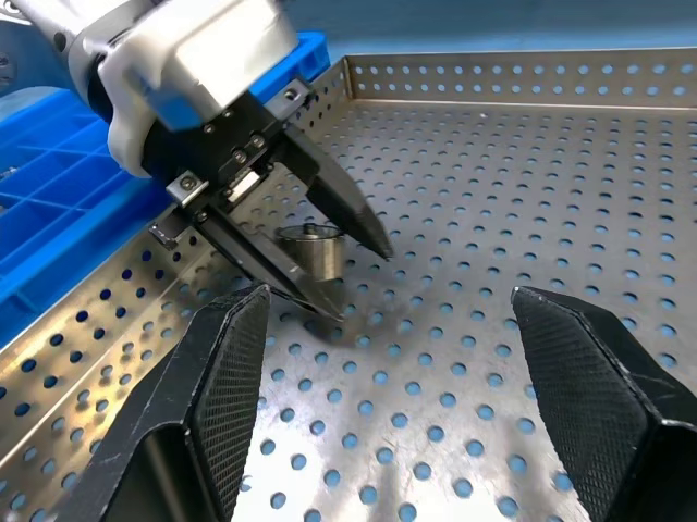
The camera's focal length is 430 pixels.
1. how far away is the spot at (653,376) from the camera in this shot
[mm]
Around 64 millimetres
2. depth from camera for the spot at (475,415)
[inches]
Around 6.6 inches
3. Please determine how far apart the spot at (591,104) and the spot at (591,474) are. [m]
Around 0.314 metres
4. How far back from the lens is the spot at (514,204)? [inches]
Around 9.8 inches
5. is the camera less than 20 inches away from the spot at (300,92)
Yep
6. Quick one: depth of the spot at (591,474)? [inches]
Around 2.8 inches
